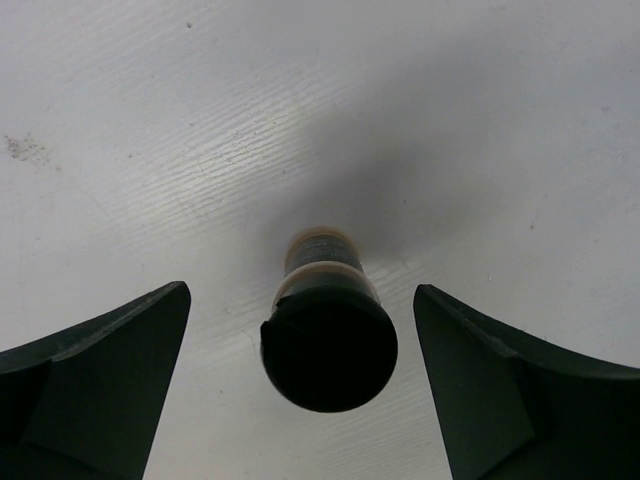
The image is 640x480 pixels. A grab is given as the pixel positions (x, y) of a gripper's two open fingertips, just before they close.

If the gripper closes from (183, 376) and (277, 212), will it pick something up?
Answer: No

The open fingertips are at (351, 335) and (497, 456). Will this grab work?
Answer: No

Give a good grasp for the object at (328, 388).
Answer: [[238, 320], [413, 308]]

